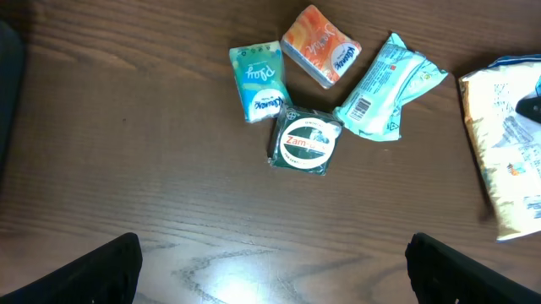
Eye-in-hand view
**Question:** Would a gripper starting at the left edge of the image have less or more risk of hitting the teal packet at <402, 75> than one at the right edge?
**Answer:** less

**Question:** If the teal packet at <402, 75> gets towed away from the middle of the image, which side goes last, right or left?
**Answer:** left

